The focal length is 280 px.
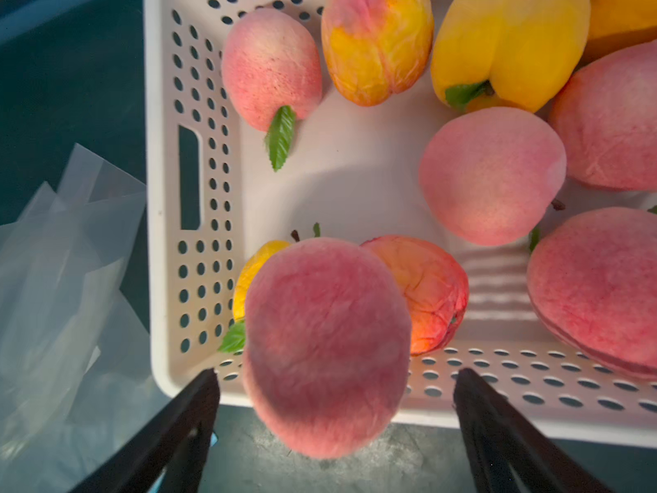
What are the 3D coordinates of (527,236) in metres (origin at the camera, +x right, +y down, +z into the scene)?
(0.136, -0.007, 0.186)

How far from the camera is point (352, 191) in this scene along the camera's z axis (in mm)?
218

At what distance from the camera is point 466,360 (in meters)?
0.167

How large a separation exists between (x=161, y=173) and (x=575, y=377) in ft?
0.834

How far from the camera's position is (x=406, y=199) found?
0.207 m

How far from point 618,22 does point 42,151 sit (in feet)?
1.704

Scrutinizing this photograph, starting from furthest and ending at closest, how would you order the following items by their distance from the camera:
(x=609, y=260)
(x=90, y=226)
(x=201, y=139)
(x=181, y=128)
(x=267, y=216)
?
(x=90, y=226), (x=181, y=128), (x=267, y=216), (x=201, y=139), (x=609, y=260)

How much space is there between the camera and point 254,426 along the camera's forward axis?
24.8 centimetres

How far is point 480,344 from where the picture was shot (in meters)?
0.187

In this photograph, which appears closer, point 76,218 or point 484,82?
point 484,82

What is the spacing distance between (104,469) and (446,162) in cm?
17.2

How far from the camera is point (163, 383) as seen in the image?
0.556 ft

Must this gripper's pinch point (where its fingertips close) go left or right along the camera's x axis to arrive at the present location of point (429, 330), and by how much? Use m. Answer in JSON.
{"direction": "right", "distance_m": 0.050}

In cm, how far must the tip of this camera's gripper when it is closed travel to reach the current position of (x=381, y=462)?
16.6

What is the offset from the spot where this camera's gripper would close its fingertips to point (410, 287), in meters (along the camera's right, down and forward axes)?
(0.041, -0.026, 0.048)

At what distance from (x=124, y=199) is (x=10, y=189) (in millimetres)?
185

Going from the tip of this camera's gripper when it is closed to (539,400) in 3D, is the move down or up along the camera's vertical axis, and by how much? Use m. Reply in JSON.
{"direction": "down", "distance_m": 0.021}

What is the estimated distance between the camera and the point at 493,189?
5.45 inches

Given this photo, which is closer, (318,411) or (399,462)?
(318,411)

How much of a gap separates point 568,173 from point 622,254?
0.057 metres

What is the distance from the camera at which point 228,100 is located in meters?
0.228

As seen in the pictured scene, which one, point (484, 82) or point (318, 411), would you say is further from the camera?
point (484, 82)

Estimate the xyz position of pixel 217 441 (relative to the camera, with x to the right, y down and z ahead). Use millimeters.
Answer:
(-100, 163, 260)

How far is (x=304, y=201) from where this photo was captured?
0.229 m

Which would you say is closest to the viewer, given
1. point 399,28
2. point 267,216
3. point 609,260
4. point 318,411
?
point 318,411

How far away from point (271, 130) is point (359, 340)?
0.166 metres

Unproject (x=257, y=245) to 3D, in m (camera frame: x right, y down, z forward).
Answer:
(-0.061, -0.002, 0.241)
